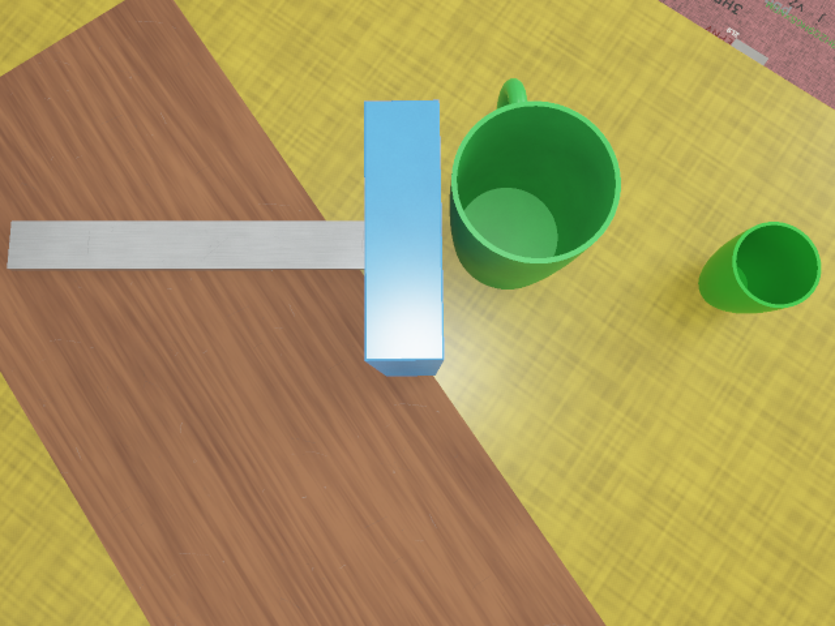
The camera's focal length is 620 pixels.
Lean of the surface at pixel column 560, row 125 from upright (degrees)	1°
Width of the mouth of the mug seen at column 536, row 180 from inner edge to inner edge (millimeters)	79 mm
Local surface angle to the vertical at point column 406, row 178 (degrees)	90°
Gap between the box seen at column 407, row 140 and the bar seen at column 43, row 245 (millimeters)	4 mm
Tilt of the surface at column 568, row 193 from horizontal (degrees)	86°
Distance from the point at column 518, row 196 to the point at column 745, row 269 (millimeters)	155 mm
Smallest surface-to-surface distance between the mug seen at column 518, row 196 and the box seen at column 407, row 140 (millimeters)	7 mm
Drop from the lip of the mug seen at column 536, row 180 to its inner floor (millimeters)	105 mm
